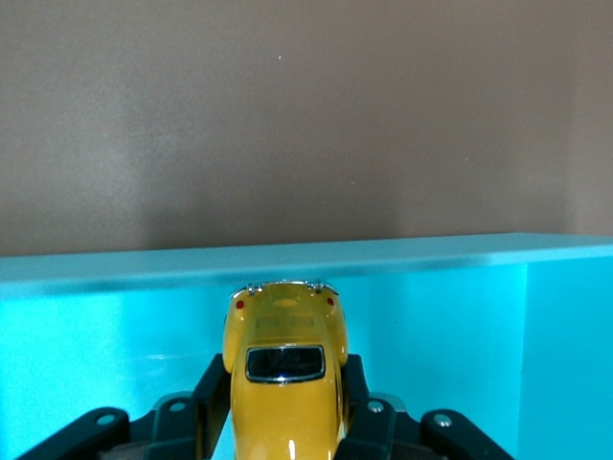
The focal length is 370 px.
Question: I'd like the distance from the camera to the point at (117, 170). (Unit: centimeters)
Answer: Roughly 18.7 cm.

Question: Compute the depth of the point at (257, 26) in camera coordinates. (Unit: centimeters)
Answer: Roughly 19.4 cm.

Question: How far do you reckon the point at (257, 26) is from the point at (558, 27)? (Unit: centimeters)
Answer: Roughly 20.2 cm.

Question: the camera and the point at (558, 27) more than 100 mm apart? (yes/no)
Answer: Yes.

